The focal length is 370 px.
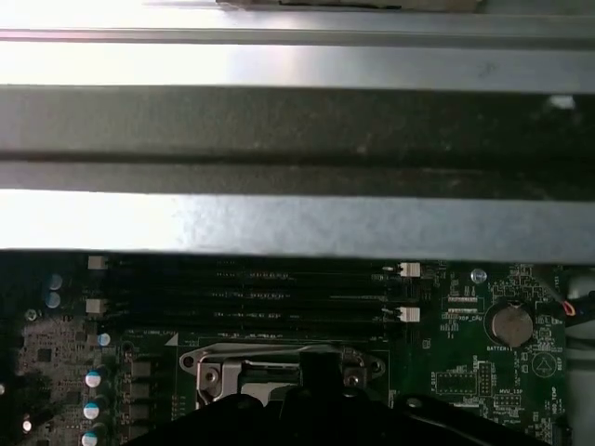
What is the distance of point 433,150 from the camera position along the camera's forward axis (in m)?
0.04

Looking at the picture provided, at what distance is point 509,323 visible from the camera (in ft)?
0.59

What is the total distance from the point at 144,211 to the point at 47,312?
19.0 cm

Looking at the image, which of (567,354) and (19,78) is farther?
(19,78)

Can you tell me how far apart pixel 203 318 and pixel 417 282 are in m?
0.11

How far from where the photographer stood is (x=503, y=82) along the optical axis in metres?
0.22

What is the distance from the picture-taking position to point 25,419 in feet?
0.60

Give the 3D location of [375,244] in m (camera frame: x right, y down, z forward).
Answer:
(0.009, 0.002, 0.040)

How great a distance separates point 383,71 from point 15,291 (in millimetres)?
237

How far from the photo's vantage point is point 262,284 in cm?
18.7

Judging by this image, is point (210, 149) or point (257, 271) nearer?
point (210, 149)

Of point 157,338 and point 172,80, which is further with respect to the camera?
point 172,80

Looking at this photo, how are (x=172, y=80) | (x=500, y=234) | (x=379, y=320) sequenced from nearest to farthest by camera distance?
(x=500, y=234) < (x=379, y=320) < (x=172, y=80)

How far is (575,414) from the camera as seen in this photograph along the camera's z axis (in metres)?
0.19

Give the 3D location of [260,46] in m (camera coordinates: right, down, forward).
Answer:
(-0.021, -0.110, 0.224)

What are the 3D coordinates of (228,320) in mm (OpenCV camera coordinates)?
(-34, 47, 186)

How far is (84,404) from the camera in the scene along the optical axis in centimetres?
18.5

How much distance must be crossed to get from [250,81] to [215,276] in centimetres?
11.9

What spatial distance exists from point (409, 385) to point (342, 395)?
94 millimetres

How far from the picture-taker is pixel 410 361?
18.4 centimetres

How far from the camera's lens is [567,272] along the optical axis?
202mm

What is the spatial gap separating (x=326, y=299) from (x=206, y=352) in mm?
66

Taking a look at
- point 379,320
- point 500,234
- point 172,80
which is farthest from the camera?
point 172,80
